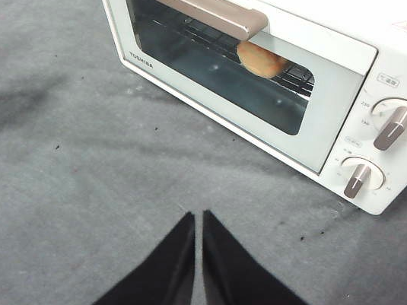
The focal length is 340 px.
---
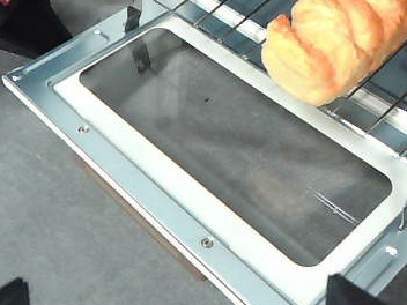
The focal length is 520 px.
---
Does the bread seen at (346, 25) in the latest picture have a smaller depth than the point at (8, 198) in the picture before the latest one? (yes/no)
Yes.

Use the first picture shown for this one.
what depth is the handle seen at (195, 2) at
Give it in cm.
About 26.1 centimetres.

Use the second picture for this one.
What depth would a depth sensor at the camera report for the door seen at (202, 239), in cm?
About 30.1 centimetres.

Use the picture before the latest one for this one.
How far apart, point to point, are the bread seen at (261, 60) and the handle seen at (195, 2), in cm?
About 9.1 centimetres.

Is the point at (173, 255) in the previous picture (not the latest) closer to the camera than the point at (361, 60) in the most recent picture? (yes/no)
Yes.

